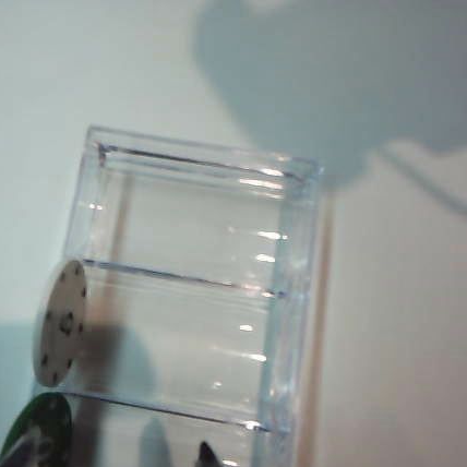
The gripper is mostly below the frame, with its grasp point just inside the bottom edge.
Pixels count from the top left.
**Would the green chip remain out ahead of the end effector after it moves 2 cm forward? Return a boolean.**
true

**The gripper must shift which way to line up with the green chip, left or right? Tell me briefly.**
Left, judging by the image.

